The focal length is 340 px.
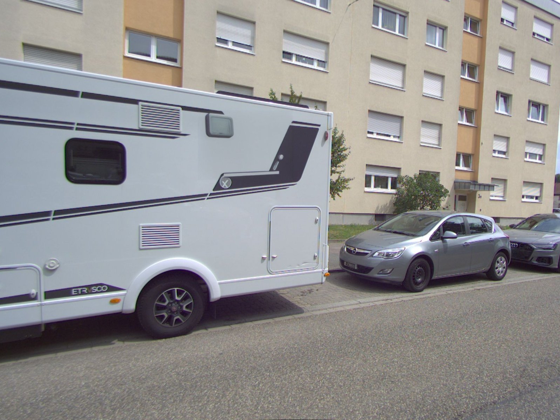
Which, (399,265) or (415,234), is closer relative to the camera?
(399,265)

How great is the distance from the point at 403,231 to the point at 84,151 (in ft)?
18.3

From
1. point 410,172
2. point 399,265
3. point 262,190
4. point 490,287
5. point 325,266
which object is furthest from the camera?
point 410,172

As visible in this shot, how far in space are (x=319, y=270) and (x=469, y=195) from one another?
2082cm

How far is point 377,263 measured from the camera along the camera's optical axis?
20.5ft

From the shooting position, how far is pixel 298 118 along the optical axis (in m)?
4.57

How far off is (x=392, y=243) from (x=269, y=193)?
308cm

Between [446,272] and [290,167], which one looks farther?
[446,272]

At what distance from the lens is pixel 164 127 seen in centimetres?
381

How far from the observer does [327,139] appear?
4.77 m

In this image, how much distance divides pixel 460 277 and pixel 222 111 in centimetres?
638

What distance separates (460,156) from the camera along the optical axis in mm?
22727

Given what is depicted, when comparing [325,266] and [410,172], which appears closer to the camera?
[325,266]

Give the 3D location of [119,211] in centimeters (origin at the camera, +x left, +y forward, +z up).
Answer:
(166, 368, -2)

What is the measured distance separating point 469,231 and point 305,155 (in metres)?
4.65

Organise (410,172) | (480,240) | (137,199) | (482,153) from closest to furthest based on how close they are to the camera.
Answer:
(137,199), (480,240), (410,172), (482,153)

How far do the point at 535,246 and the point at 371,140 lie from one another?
34.9 ft

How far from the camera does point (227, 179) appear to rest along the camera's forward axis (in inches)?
165

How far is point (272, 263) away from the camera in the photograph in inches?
179

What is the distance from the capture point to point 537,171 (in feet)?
79.9

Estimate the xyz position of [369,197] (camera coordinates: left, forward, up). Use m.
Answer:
(-4.81, 18.28, 0.66)

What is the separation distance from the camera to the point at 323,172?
4.82 meters

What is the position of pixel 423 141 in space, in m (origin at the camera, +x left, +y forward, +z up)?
(-8.43, 19.82, 3.88)
